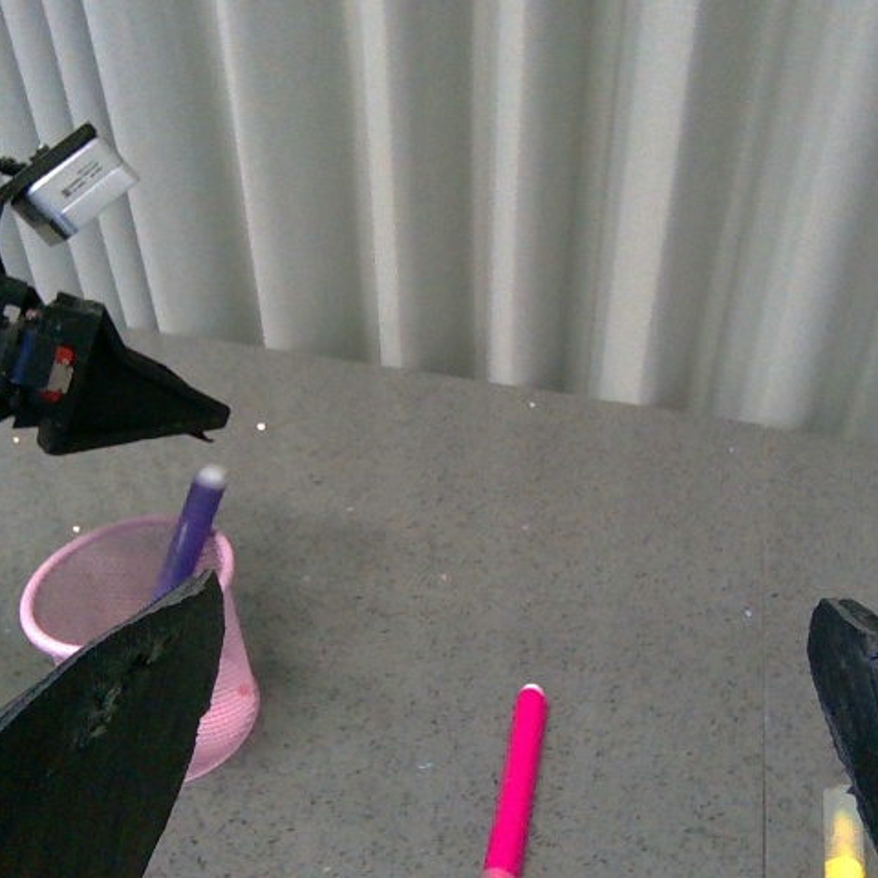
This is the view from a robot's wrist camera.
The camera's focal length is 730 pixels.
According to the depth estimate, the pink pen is 317 mm from the camera.
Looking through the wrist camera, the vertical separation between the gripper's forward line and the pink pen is 234 mm down.
